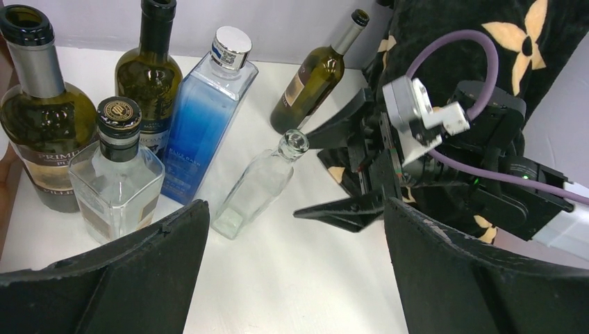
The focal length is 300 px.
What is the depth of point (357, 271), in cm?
58.3
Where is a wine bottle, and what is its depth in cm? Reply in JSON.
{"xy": [319, 73], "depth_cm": 52.6}
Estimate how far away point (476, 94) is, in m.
0.280
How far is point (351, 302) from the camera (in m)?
0.544
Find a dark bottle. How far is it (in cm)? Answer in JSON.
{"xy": [148, 74], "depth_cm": 33.2}
